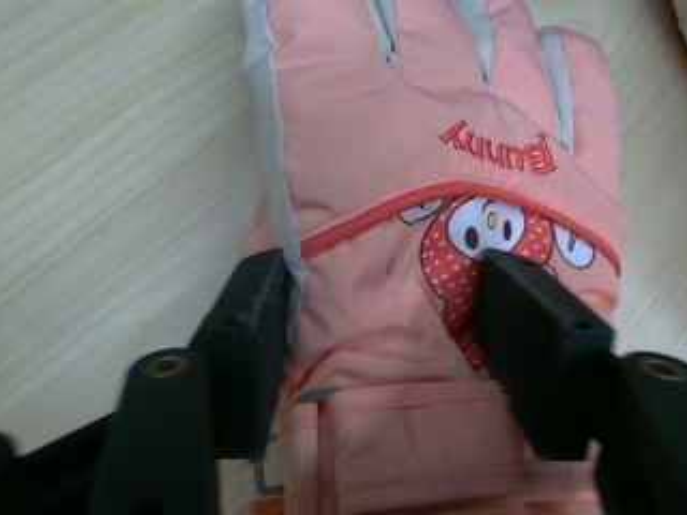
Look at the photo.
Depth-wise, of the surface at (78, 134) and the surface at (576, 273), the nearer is the surface at (576, 273).
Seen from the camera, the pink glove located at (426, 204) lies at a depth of 9.8 centimetres.
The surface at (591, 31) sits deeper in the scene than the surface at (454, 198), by 6.8 centimetres.
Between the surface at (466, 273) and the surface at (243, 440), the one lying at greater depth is the surface at (466, 273).
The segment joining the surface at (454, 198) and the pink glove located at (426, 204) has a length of 0.6 centimetres.
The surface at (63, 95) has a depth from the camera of 15.1 centimetres.
